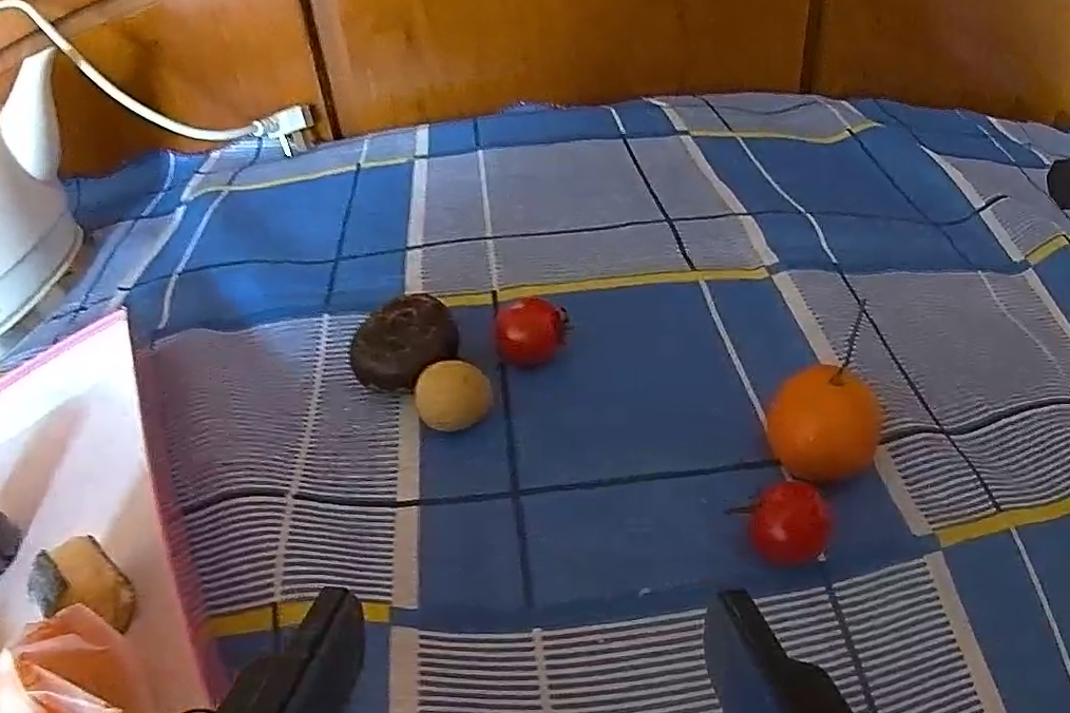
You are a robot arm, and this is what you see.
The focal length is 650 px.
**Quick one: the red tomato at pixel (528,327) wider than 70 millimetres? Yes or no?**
no

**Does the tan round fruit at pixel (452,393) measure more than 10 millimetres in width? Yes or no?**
yes

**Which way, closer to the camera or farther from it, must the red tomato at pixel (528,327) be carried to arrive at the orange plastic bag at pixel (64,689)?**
closer

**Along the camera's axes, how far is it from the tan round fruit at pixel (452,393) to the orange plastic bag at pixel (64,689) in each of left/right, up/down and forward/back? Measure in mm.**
85 millimetres left, 75 millimetres down and 109 millimetres back

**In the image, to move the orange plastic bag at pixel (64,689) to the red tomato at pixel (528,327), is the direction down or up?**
up

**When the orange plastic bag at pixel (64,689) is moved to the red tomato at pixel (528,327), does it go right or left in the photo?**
right

